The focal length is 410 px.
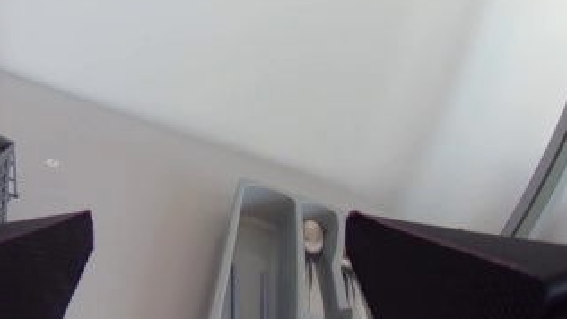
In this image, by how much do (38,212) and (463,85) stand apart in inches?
31.11

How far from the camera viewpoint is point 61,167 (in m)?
0.519

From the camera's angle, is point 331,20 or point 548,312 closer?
point 548,312

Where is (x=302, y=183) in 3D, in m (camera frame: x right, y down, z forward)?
(0.037, 0.047, 0.795)

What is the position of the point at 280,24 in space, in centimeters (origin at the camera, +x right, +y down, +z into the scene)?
(-0.1, -24.9, 72.7)

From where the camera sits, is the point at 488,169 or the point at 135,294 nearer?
the point at 135,294

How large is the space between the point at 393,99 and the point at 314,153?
0.636ft

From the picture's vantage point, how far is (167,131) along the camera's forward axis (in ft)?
2.524

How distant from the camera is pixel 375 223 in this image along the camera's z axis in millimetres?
94

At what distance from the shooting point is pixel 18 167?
0.472m

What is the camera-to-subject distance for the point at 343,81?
30.52 inches

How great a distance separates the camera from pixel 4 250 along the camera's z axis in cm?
5.8

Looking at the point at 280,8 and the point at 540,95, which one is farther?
the point at 540,95

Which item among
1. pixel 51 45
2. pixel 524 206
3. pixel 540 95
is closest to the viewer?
pixel 524 206

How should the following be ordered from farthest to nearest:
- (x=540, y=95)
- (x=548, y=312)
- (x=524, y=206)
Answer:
1. (x=540, y=95)
2. (x=524, y=206)
3. (x=548, y=312)

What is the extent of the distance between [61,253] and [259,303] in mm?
391

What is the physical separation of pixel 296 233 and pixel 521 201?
1.497 ft

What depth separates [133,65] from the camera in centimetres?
74.5

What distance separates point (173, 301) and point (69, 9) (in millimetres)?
619

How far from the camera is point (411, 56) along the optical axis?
0.759 m

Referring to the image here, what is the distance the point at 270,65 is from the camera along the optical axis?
2.484 feet

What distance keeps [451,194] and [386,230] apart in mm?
883

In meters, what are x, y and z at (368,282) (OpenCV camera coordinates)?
(0.021, 0.030, 0.096)
